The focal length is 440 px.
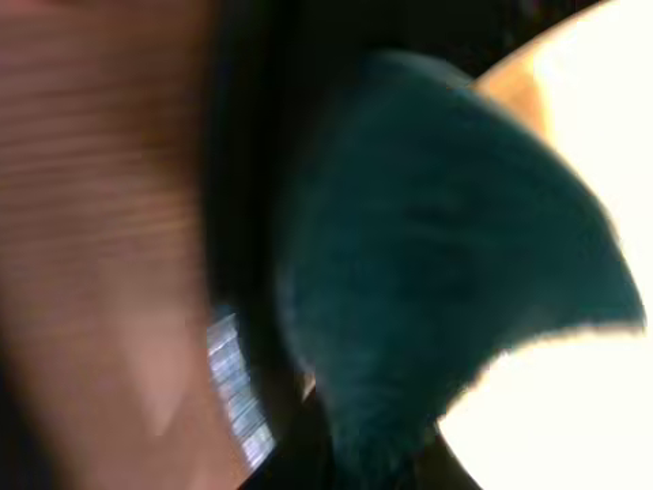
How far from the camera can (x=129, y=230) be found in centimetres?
11.1

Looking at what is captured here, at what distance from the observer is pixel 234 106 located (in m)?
0.101

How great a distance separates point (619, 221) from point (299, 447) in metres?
0.099

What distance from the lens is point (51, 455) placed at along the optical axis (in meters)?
0.135

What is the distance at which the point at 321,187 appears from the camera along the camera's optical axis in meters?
0.103

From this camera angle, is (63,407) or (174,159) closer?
(174,159)

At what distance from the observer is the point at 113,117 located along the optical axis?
101mm

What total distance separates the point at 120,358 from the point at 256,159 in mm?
68

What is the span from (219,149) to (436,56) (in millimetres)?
55

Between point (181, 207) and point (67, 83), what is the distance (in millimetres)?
35

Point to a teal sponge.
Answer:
(441,259)

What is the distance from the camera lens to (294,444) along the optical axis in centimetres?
6.6

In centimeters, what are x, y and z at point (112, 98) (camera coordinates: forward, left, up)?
(10.0, 4.6, 3.2)

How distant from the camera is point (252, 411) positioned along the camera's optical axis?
0.426 feet

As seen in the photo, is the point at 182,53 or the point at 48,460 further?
the point at 48,460

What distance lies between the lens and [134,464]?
0.455 ft

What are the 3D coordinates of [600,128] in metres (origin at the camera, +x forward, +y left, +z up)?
(0.103, -0.067, 0.029)
